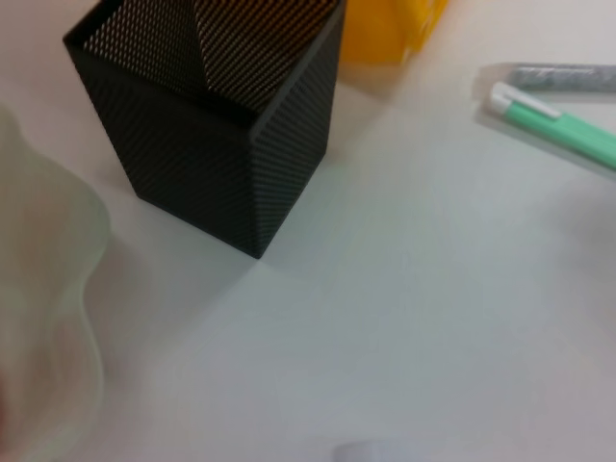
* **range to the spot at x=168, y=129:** 208 mm
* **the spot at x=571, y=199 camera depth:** 299 mm
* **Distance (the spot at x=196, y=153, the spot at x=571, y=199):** 194 mm
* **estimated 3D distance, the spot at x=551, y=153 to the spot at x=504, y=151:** 24 mm
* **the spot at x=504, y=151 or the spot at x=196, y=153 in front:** The spot at x=196, y=153
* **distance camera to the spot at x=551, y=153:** 310 mm
